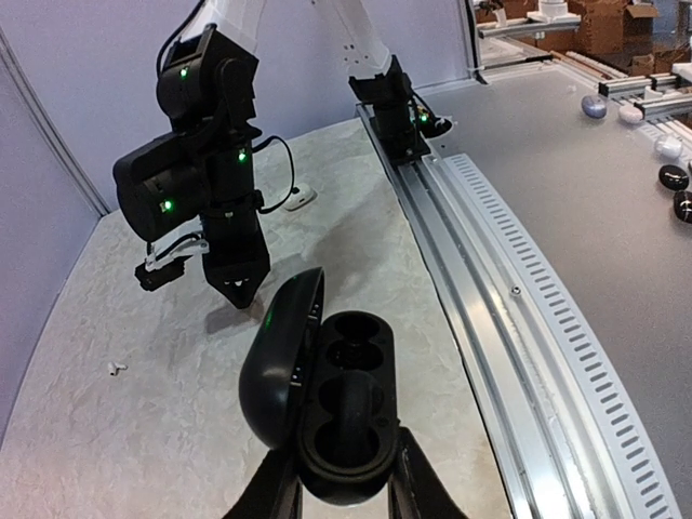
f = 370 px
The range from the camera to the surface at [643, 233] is 0.338 m.
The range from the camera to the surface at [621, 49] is 2.629 m.
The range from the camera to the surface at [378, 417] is 0.084 m.
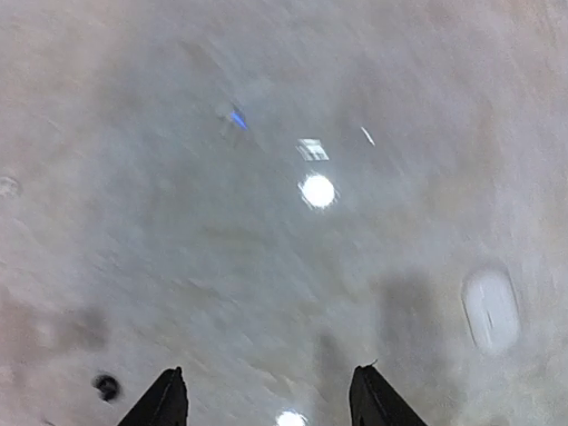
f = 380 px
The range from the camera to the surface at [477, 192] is 0.280 m.
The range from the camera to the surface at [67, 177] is 0.350 m.
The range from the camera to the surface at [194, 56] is 0.333 m.
